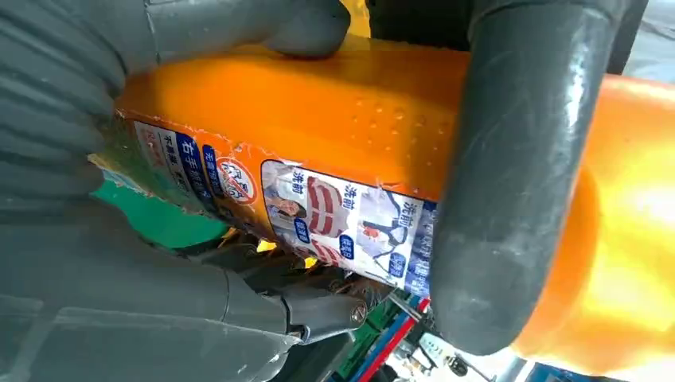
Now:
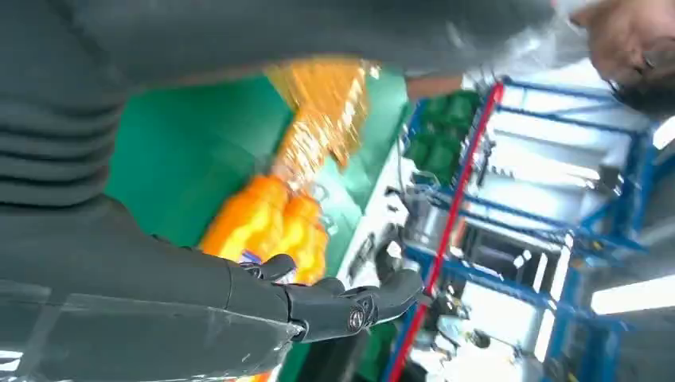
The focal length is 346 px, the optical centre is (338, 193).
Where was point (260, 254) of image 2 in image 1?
hidden
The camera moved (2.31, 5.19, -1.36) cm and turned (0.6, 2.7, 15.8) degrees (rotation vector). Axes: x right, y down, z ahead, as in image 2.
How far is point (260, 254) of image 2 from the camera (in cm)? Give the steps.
Match in image 1: hidden, so can't triangulate
Estimated depth ~ 39.2 cm
